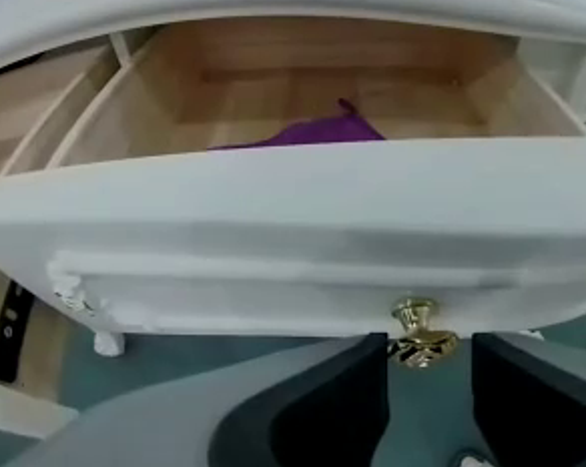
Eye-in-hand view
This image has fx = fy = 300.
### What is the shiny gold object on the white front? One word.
Knob

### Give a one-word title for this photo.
Drawer

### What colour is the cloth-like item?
Purple

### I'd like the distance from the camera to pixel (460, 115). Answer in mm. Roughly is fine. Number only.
251

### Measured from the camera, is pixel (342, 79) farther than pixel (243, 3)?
yes

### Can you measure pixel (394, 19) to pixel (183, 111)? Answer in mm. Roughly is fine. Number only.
230

